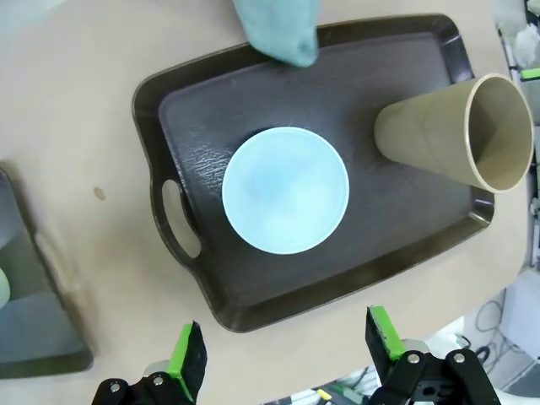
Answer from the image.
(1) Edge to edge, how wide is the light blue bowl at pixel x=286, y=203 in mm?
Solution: 120 millimeters
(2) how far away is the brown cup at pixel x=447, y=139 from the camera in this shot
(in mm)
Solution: 193 millimeters
